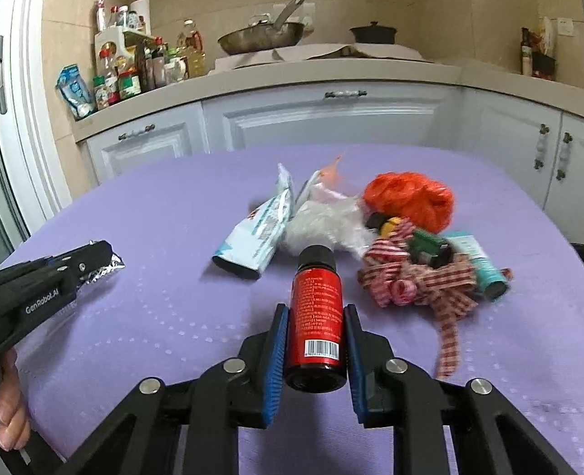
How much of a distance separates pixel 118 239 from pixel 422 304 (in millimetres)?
303

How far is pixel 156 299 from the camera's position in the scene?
0.18 meters

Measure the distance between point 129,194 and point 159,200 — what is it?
0.10 metres

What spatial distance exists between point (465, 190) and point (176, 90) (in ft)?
2.30

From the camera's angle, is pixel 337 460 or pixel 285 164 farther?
pixel 285 164

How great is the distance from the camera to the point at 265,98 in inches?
26.80

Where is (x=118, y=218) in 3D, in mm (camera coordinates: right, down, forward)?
(-236, -27, 326)

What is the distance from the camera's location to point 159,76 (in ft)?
2.22

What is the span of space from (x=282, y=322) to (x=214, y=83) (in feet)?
2.33

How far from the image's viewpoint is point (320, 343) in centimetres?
9.5

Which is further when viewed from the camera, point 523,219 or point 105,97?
point 105,97

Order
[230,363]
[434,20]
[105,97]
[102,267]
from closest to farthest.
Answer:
1. [230,363]
2. [102,267]
3. [105,97]
4. [434,20]

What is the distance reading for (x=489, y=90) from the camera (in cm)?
57.5

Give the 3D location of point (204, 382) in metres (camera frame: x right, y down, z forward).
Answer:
(-0.026, 0.040, 0.069)

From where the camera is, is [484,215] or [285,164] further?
[285,164]

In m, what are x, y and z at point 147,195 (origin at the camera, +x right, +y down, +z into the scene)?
(-0.219, -0.063, 0.380)

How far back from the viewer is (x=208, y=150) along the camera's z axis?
73.3 cm

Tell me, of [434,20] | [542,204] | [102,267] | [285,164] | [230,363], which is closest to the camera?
[230,363]

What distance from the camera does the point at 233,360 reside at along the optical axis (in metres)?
0.08

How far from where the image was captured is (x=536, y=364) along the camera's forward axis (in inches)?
3.68

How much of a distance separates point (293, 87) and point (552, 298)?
2.377ft

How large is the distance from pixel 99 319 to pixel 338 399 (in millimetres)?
178

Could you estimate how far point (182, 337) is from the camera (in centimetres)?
15.3
